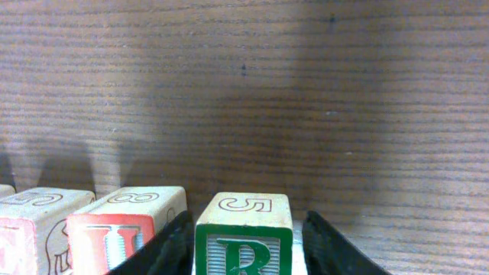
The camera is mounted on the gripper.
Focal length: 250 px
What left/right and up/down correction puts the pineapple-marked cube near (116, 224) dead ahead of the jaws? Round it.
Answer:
Left 0.04 m / up 0.01 m
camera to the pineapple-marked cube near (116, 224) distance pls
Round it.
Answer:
0.08 m
